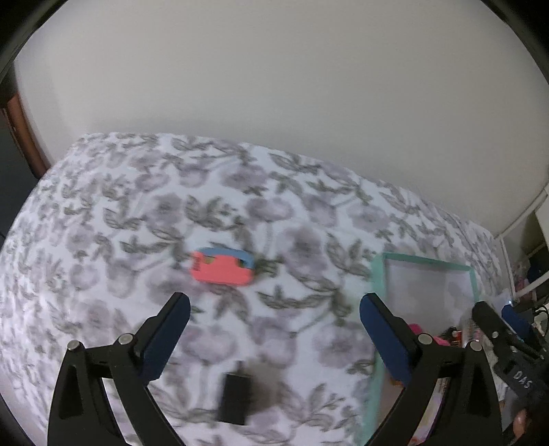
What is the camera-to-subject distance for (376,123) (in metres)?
0.303

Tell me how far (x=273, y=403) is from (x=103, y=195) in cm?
41.9

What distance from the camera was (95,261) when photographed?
227mm

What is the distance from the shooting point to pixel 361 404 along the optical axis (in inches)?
6.83

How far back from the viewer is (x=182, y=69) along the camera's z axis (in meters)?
0.285

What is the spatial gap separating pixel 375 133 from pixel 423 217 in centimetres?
18.5

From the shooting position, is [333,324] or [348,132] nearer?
[333,324]

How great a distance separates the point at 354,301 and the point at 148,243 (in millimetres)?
286

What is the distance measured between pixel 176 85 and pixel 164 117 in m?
0.086

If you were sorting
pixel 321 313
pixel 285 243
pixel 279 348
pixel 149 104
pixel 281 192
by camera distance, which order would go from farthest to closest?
pixel 149 104, pixel 281 192, pixel 285 243, pixel 321 313, pixel 279 348

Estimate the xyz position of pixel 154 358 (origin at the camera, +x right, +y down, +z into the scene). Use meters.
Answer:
(-0.047, 0.049, 0.064)

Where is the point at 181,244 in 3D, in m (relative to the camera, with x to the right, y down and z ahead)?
(-0.121, 0.011, 0.260)

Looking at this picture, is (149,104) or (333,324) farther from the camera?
(149,104)

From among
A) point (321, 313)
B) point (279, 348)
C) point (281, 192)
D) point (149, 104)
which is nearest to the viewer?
point (279, 348)

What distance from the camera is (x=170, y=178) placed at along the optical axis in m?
0.318

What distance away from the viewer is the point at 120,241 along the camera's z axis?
0.250 m

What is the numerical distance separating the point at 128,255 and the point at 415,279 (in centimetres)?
41.9

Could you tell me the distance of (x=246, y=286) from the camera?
24.1 centimetres

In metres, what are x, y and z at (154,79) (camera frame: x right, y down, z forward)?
(-0.252, -0.333, 0.301)

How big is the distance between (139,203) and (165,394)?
27.6 centimetres

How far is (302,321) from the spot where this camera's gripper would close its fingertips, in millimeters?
120

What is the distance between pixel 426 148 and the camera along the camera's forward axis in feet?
0.985

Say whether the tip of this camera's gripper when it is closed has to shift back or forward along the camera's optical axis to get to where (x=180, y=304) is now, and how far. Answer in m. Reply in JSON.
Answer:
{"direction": "back", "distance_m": 0.035}

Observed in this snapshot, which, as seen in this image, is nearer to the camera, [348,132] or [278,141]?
[348,132]

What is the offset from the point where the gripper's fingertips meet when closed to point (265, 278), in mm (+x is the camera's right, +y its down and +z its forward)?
(-9, 16, 119)

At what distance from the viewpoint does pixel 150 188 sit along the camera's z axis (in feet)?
0.999

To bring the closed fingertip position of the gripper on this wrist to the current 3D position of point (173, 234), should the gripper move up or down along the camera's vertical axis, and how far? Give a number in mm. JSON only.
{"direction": "up", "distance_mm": 36}
